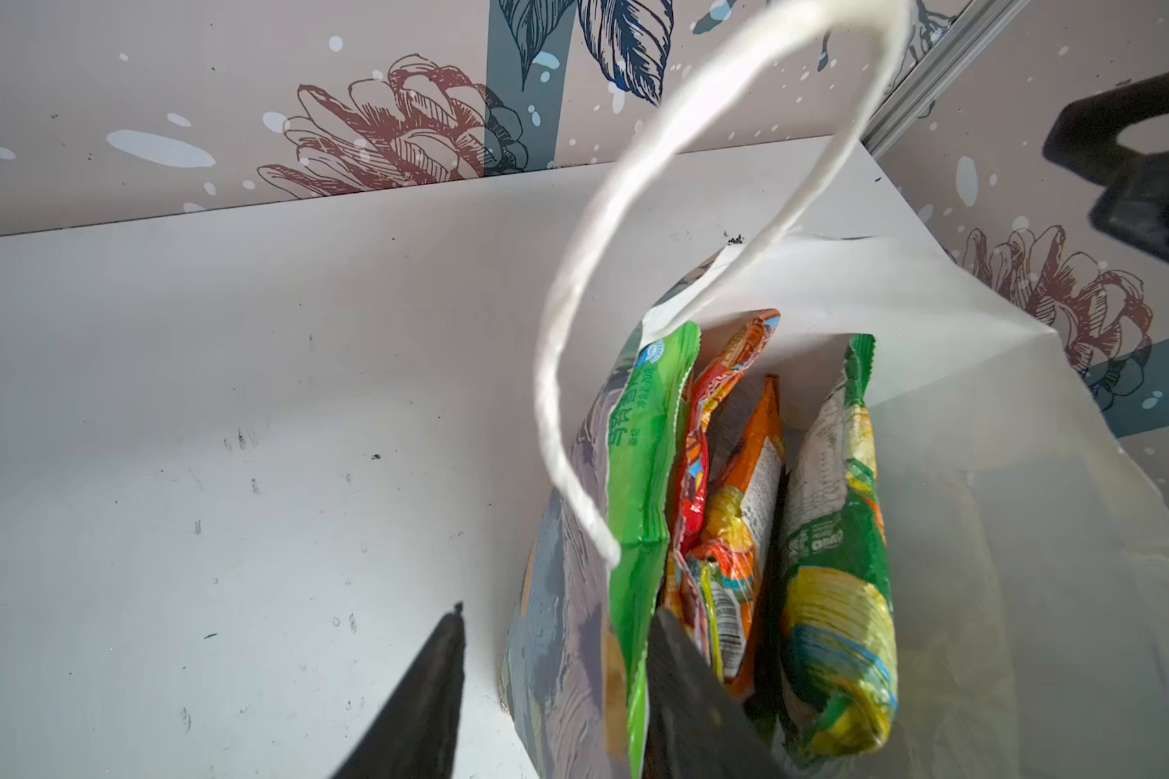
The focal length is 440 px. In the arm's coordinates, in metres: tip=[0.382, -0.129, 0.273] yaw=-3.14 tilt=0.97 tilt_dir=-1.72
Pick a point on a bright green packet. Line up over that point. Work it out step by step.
Bright green packet: at (643, 426)
Going straight down, the gripper lands at: (479, 628)
Offset right in the image: about 0.048 m
Offset up in the image: about 0.069 m
Image right, in the arm's axes = (cos(yaw), sin(yaw)) = (cos(-3.14), sin(-3.14)) = (-1.000, -0.002)
Image up, in the arm's axes = (-sin(yaw), cos(yaw)) = (0.002, -1.000)
Move = offset right * image right + offset up * image up = 0.048 * (-1.000, -0.002) + 0.069 * (0.002, -1.000) = (-0.048, -0.069) m
New position = tip + move = (0.382, -0.129) + (-0.048, -0.069) = (0.334, -0.198) m
Distance to move = sqrt((-0.048)^2 + (-0.069)^2) = 0.084 m
Lined up before moving (within 0.02 m)? 0.084 >= 0.02, so no
